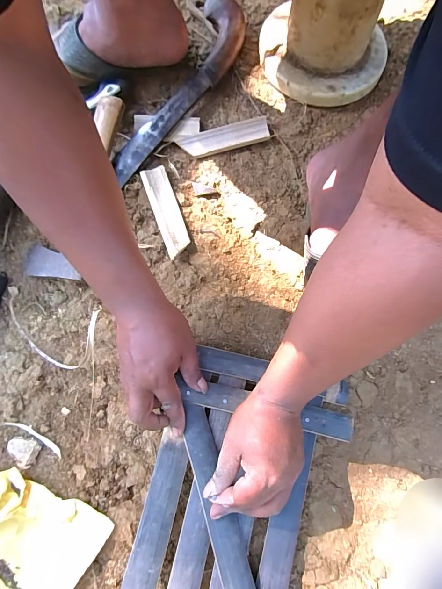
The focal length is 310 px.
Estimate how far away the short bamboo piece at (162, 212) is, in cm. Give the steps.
Edges: (150, 169), (181, 253)
Actual size ≈ 13.1 cm
Size in pixels = √((181 - 150)² + (253 - 169)²) = 90 px
Distance = focal length · actual size / size in pixels = 310 · 13.1 / 90 = 45.1 cm
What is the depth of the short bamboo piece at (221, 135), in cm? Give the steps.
Edges: (180, 148), (269, 129)
Actual size ≈ 13.7 cm
Size in pixels = √((269 - 180)² + (148 - 129)²) = 91 px
Distance = focal length · actual size / size in pixels = 310 · 13.7 / 91 = 46.7 cm
